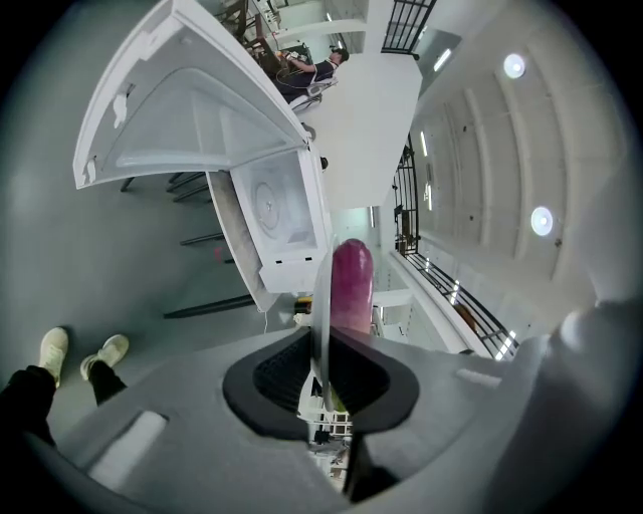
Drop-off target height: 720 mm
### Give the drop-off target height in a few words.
720 mm

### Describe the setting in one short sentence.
It is a large, bright indoor space with a grey floor, white walls and black railings.

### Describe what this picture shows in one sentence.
A fisheye view from a gripper shows a purple, elongated object by its black-padded jaws, next to an open white appliance, with a seated person in the background.

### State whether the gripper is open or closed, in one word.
Closed

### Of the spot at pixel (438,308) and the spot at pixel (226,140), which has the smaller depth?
The spot at pixel (226,140).

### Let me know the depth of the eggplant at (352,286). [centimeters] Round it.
Depth: 13 centimeters.

